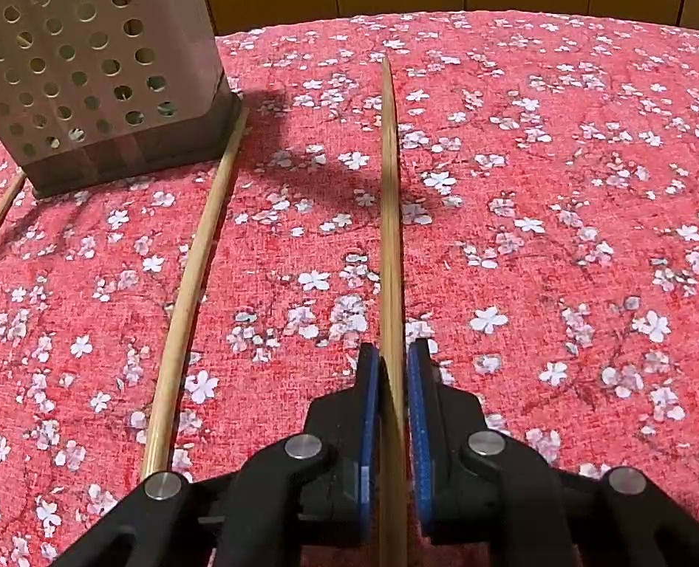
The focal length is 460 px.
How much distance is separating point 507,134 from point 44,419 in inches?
8.76

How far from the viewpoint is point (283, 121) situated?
213 millimetres

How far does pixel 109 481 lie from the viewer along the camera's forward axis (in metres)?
0.119

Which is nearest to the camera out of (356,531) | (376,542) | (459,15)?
(356,531)

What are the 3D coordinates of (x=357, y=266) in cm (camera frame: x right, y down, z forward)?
(0.3, -0.6, 15.4)

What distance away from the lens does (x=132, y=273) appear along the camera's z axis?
0.168 metres

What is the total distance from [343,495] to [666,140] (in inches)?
8.32

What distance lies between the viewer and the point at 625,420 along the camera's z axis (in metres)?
0.108

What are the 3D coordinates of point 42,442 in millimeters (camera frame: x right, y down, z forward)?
(-110, 59, 128)

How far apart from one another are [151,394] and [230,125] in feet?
0.451

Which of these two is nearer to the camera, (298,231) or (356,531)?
(356,531)

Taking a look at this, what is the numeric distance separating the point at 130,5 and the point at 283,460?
167 millimetres

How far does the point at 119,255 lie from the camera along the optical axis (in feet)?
0.574

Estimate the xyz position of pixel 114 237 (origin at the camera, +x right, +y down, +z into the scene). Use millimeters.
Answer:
(-104, -18, 182)

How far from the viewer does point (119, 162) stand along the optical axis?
20.1 centimetres

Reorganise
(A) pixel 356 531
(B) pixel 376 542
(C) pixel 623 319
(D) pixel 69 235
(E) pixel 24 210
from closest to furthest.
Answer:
(A) pixel 356 531 → (B) pixel 376 542 → (C) pixel 623 319 → (D) pixel 69 235 → (E) pixel 24 210

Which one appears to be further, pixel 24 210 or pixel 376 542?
pixel 24 210

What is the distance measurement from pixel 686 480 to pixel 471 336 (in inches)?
3.15

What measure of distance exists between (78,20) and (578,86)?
245 millimetres

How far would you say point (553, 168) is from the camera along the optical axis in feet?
0.560

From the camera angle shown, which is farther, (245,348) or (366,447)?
(245,348)

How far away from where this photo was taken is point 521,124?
19.0cm

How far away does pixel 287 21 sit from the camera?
116.9cm
